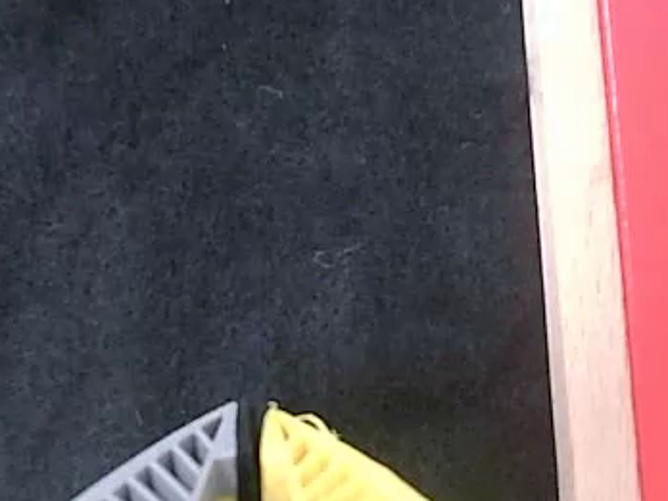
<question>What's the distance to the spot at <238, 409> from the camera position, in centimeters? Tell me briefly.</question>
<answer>The camera is separated from the spot at <238, 409> by 13.4 centimeters.</answer>
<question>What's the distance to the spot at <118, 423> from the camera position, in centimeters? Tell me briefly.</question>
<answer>The camera is separated from the spot at <118, 423> by 13.4 centimeters.</answer>
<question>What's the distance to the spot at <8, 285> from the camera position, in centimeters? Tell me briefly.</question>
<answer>The camera is separated from the spot at <8, 285> by 13.8 centimeters.</answer>
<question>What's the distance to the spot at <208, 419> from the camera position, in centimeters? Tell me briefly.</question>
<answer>The camera is separated from the spot at <208, 419> by 11.9 centimeters.</answer>
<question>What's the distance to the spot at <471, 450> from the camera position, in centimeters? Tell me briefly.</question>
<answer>The camera is separated from the spot at <471, 450> by 13.3 centimeters.</answer>
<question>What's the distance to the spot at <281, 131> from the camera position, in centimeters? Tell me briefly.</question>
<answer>The camera is separated from the spot at <281, 131> by 14.2 centimeters.</answer>
